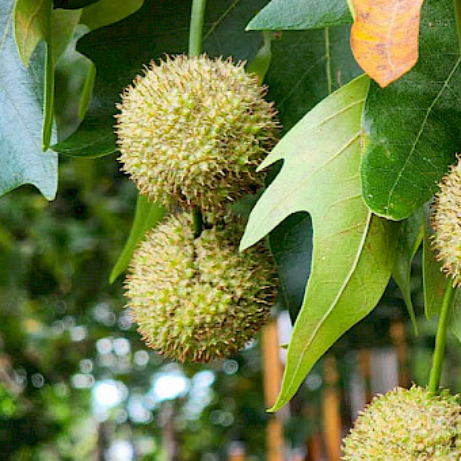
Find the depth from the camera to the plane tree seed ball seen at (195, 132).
From the lens, the plane tree seed ball seen at (195, 132) is about 0.33 m away.

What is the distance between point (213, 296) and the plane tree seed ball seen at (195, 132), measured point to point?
The 3D distance between point (213, 296) and the plane tree seed ball seen at (195, 132) comes to 0.03 m.

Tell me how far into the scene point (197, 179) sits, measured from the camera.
From the lens, point (197, 179) is about 0.34 m away.

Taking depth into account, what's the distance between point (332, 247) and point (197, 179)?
From point (332, 247) to point (197, 179) it is 0.03 m.

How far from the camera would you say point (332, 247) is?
Point (332, 247) has a depth from the camera of 0.33 m.

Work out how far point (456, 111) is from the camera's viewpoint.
Point (456, 111) has a depth from the camera of 0.34 m.

